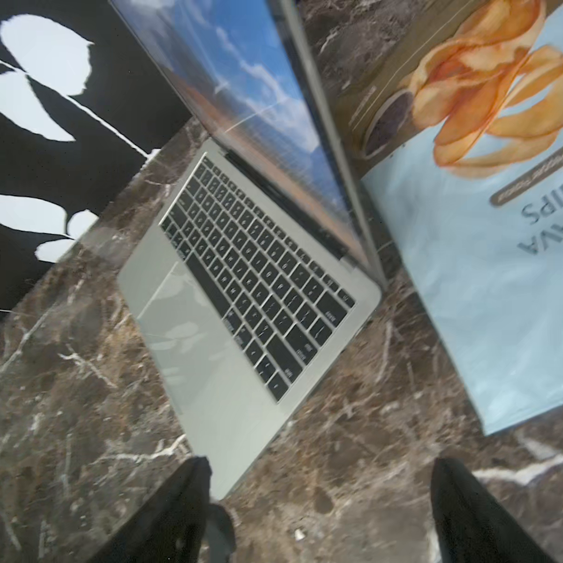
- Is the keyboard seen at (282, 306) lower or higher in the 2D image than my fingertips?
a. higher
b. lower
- a
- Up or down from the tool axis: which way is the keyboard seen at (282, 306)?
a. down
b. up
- a
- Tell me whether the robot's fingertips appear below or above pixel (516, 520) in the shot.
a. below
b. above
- b
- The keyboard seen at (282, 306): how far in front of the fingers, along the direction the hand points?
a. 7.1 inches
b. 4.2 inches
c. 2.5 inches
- a
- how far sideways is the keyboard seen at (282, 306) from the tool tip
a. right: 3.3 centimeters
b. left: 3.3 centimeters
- b
